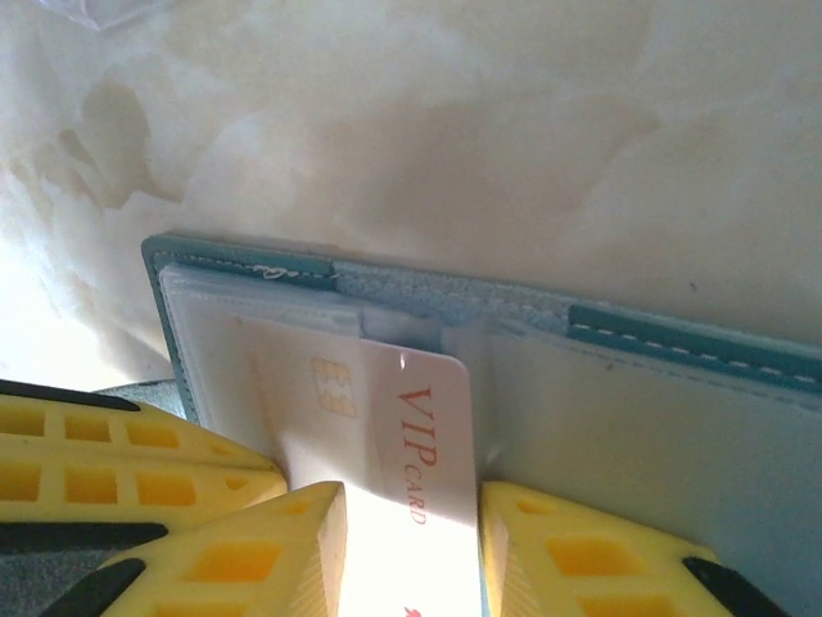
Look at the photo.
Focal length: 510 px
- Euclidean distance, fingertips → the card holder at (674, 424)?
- Approx. 1.9 in
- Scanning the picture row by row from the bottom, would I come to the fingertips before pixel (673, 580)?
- No
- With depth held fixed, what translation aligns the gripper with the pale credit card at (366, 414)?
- Left 0.3 in / up 0.6 in
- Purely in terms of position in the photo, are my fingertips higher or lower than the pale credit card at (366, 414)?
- Lower
